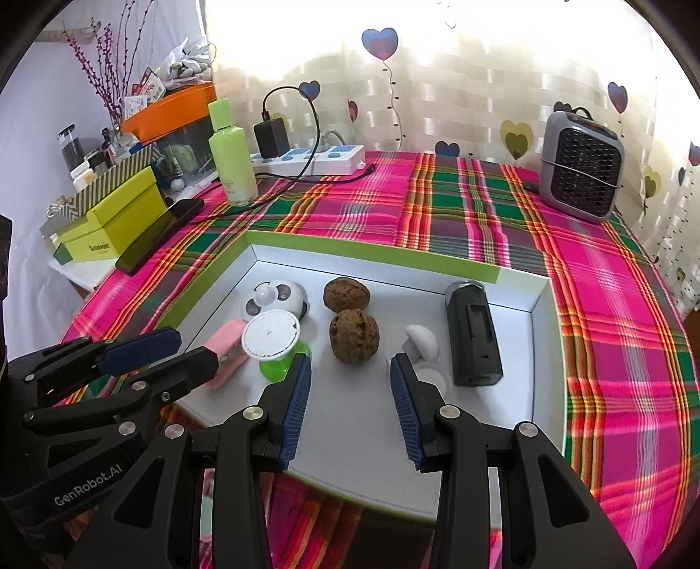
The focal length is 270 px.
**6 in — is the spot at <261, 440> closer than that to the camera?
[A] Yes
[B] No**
A

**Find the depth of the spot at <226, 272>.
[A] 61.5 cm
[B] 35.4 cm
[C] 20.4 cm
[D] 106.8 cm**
C

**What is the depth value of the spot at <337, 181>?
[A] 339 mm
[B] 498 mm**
A

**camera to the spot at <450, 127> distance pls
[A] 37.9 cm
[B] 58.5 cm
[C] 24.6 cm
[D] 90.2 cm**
A

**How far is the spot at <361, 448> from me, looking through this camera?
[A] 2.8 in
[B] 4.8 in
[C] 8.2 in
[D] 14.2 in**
B

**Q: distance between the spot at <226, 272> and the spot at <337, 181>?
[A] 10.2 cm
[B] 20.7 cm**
B

